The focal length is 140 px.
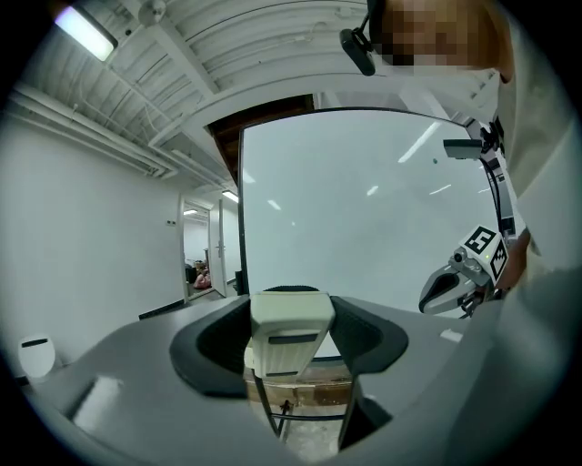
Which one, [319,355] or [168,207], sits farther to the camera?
[168,207]

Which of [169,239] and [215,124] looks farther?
[169,239]

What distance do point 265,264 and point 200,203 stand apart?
3.263m

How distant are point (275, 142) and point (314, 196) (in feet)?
0.834

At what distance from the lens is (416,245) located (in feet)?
1.117

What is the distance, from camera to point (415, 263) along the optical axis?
0.336m

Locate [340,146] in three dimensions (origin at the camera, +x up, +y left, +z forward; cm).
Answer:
(29.1, -17.0, 40.9)

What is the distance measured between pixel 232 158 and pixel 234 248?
8.075 feet

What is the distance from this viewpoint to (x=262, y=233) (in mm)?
419

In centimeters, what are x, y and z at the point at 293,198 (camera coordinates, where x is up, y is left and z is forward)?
(10.0, -0.8, 41.5)

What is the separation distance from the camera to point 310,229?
39.8 cm

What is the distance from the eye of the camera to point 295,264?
1.293 ft

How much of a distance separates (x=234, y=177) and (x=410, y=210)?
224.9 centimetres

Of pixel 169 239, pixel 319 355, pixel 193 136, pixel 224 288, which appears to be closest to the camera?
pixel 319 355

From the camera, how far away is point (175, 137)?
1.371m

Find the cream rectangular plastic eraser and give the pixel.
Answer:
(288, 333)

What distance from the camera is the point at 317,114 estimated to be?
17.13 inches

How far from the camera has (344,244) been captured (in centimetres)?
37.9
